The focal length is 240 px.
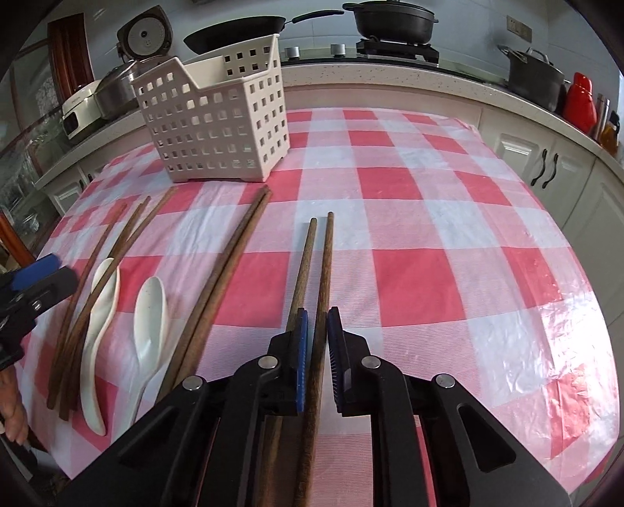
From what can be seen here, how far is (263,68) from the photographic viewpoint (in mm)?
194

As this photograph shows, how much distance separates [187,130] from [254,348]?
214mm

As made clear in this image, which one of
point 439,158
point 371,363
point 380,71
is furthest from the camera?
point 380,71

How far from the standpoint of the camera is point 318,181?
223mm

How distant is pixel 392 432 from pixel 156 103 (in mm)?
301

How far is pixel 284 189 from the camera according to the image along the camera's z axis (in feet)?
0.721

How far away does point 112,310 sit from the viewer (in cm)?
13.4

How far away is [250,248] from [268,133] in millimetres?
125

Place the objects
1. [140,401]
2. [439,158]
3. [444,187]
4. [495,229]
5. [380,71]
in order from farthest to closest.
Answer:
1. [380,71]
2. [439,158]
3. [444,187]
4. [495,229]
5. [140,401]

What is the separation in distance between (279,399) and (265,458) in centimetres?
5.6

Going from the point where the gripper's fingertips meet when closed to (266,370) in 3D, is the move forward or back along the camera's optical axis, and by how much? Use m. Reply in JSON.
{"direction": "back", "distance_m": 0.055}

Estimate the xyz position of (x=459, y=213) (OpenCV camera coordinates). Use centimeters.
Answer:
(12.9, -3.9, 18.2)

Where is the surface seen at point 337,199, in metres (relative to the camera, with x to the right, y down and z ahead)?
(0.021, -0.051, 0.202)

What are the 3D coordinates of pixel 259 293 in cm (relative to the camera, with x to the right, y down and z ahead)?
(-3.4, 2.3, 14.8)

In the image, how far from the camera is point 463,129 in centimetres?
32.6

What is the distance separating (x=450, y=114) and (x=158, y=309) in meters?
0.560

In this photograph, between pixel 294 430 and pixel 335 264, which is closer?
pixel 294 430

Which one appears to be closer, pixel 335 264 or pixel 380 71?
pixel 335 264

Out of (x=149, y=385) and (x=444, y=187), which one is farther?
(x=444, y=187)

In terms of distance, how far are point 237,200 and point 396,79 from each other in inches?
14.33

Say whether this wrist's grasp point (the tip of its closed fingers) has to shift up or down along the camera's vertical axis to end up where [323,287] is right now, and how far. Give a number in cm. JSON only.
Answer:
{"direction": "up", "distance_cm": 1.9}

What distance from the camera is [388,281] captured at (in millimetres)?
146

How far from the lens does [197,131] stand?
0.194 m

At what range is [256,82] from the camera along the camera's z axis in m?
0.164

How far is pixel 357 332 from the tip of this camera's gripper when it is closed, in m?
0.024

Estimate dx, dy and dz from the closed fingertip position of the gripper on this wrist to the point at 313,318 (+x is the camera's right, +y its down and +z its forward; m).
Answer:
(-0.001, -0.002, 0.005)

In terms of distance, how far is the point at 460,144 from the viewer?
28.1 centimetres
